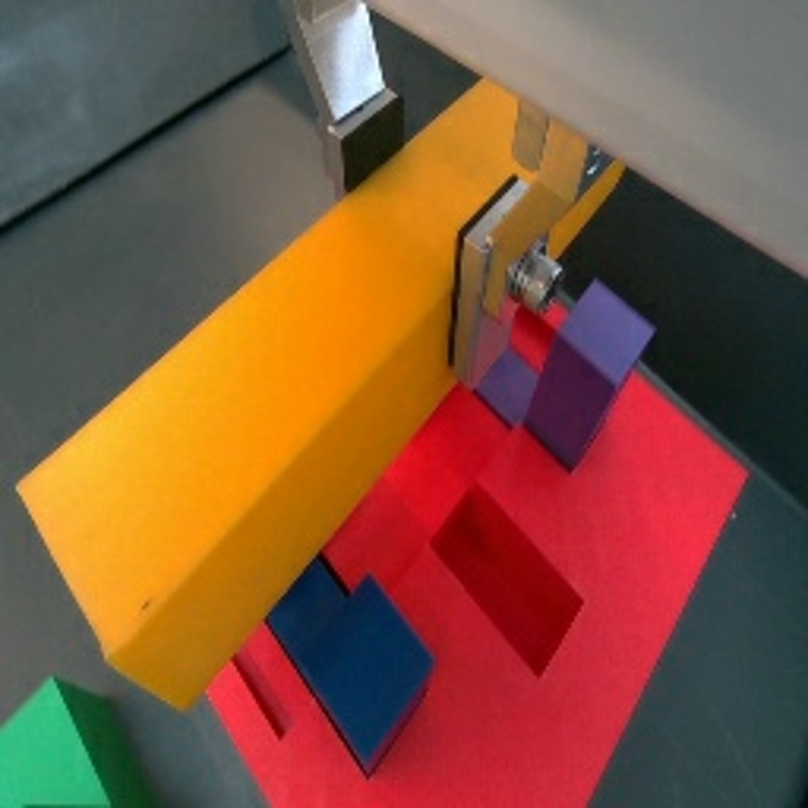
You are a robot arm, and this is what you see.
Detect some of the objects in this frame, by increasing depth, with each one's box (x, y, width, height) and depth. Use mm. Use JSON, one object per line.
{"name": "blue block", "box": [300, 578, 132, 195], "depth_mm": 143}
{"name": "green block", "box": [0, 679, 155, 129], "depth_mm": 194}
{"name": "purple block", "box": [524, 281, 129, 189], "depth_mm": 202}
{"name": "blue block", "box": [265, 559, 82, 107], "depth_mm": 218}
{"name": "red board with slots", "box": [208, 376, 537, 432], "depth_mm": 239}
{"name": "purple block", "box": [477, 350, 60, 76], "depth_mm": 269}

